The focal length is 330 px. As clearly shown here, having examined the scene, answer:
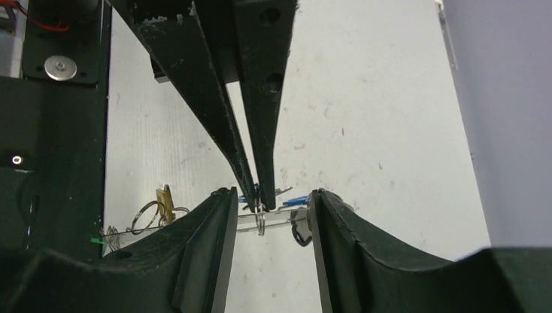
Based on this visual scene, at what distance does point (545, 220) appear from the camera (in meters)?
0.61

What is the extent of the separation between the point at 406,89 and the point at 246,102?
0.59 m

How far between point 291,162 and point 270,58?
351mm

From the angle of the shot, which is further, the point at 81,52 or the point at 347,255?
the point at 81,52

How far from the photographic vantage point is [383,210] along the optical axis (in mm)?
538

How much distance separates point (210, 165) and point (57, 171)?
162 mm

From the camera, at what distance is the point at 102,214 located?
0.34 m

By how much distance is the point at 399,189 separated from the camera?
1.865 ft

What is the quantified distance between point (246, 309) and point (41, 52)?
1.210ft

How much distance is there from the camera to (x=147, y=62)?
408mm

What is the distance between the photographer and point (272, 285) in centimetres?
41.4

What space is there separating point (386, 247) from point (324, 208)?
0.04 metres

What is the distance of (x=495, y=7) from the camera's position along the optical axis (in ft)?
2.31

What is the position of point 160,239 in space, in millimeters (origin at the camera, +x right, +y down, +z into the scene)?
(-30, 21, 85)

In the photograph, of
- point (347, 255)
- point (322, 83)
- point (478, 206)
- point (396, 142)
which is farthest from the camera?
point (478, 206)

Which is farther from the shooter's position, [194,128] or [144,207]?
[194,128]

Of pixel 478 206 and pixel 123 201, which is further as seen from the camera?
pixel 478 206

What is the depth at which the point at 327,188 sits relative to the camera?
494 millimetres

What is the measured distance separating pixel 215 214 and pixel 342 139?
448mm

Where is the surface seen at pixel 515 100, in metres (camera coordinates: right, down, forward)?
(0.498, -0.117, 0.665)

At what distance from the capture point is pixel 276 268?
1.388 feet

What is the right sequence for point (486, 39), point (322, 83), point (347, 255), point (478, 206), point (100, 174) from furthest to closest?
point (486, 39) → point (478, 206) → point (322, 83) → point (100, 174) → point (347, 255)

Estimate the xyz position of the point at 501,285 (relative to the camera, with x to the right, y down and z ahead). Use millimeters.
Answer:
(22, 13, 31)
